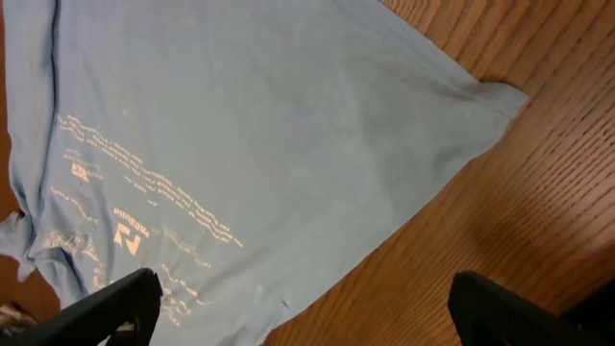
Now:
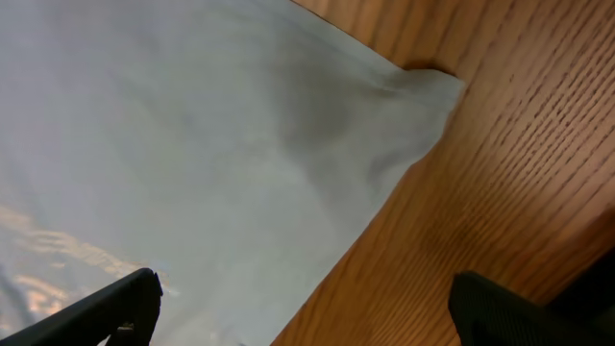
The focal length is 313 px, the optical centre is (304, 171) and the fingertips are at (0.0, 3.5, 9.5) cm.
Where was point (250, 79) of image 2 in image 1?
[350, 72]
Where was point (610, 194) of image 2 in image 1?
out of view
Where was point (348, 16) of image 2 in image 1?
[443, 35]
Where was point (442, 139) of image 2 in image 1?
[500, 141]
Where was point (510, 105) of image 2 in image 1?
[564, 121]
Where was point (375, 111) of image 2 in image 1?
[447, 111]
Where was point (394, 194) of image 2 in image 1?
[450, 184]
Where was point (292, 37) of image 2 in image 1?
[392, 43]
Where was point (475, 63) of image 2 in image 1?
[539, 84]
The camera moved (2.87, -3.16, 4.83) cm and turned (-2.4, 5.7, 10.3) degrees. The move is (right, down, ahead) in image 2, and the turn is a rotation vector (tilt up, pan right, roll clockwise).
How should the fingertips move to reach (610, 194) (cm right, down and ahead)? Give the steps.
Same point in image 1: out of view, so can't triangulate
Depth by eye: about 16.2 cm
Right of the camera: about 16.0 cm
Down from the camera: about 1.2 cm
Offset = (right, down, depth) - fingertips = (16.0, 1.2, 16.2) - (0.0, 3.5, 9.5) = (16.0, -2.3, 6.7) cm
Between the fingers? no
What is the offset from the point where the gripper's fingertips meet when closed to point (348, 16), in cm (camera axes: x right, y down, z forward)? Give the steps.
Same point in image 1: (443, 35)
Lens distortion: small
Without the rotation = (443, 35) rotated by (2.4, -5.7, -10.3) degrees = (383, 4)
Disparity in x = 383 - 348 = 35 px
Pixels from centre = 383 - 304 = 79 px
Depth = (focal length * move right - pixels from centre * move ahead) / disparity = (313 * 2.87 - 79 * 4.83) / 35 = (898.31 - 381.57) / 35 = 516.74 / 35 = 14.8 cm
Right of the camera = (x - centre x) * depth / focal length = (348 - 304) * 14.8 / 313 = 2.1 cm
Down from the camera = (y - centre y) * depth / focal length = (16 - 171) * 14.8 / 313 = -7.3 cm
Offset = (right, down, depth) - fingertips = (2.1, -7.3, 14.8) - (0.0, 3.5, 9.5) = (2.1, -10.8, 5.3) cm
Between the fingers? no
